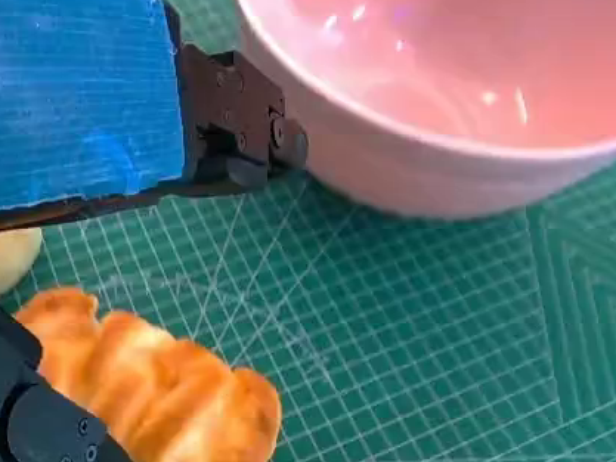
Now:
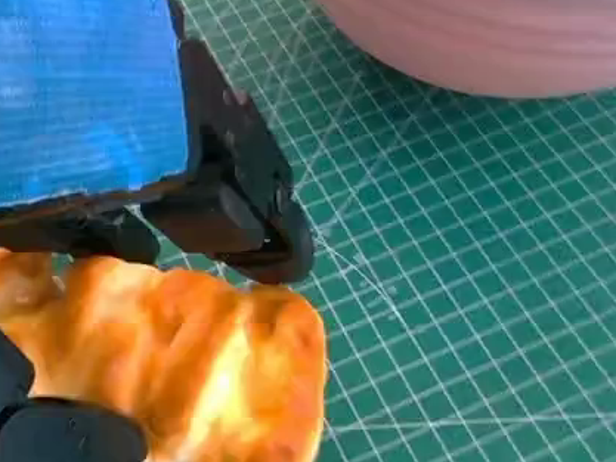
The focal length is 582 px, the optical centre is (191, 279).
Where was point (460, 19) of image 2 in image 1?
[375, 169]
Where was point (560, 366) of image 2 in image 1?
[448, 422]
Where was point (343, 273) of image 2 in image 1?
[288, 345]
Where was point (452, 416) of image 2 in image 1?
[367, 459]
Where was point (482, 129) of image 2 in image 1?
[396, 234]
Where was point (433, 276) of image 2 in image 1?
[357, 349]
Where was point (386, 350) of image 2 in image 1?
[319, 407]
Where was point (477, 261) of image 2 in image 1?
[390, 339]
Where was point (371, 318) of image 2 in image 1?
[309, 381]
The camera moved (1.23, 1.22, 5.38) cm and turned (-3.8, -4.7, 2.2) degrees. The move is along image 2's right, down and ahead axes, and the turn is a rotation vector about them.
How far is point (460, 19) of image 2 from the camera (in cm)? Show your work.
In image 1: (375, 169)
Lens distortion: small
Without the rotation = (375, 169) rotated by (3.8, 4.7, -2.2) degrees = (427, 116)
Parallax in y = 116 − 19 = 97 px
Pixels from centre = 116 − 279 = -163 px
Depth = (focal length × move down − pixels from centre × move ahead) / parallax = (582 × 1.22 − (-163) × 5.38) / 97 = (710.04 − (-876.94)) / 97 = 1586.98 / 97 = 16.4 cm
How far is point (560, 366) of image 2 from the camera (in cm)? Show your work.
In image 1: (448, 422)
Lens distortion: small
Without the rotation = (448, 422) rotated by (3.8, 4.7, -2.2) degrees = (508, 376)
Parallax in x = 508 − 560 = -52 px
Pixels from centre = 508 − 191 = 317 px
Depth = (focal length × move right − pixels from centre × move ahead) / parallax = (582 × 1.23 − 317 × 5.38) / (-52) = (715.86 − 1705.46) / (-52) = -989.6 / (-52) = 19.0 cm
